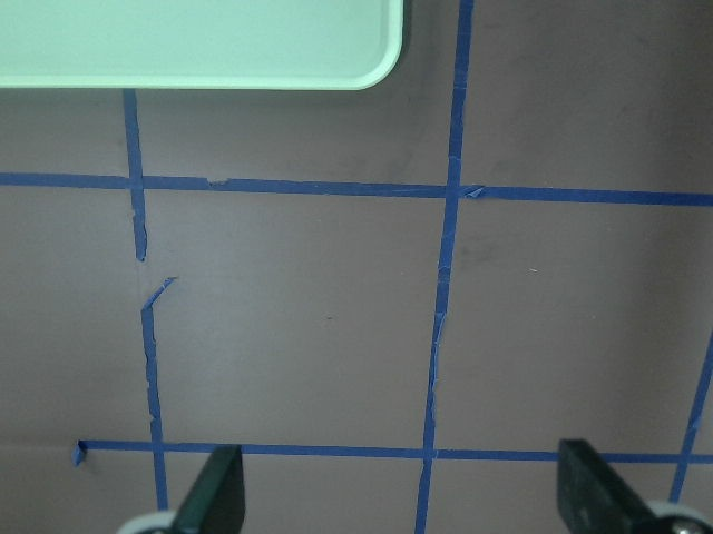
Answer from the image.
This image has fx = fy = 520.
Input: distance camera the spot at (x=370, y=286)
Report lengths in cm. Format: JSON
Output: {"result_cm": 41.9}
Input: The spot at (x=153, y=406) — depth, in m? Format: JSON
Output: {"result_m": 0.448}
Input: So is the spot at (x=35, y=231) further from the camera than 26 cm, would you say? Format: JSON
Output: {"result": true}
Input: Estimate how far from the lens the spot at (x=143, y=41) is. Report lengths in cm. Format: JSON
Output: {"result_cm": 36.2}
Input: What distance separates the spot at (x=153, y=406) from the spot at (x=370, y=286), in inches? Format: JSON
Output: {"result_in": 8.6}
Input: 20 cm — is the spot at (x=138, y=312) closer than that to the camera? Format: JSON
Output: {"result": false}
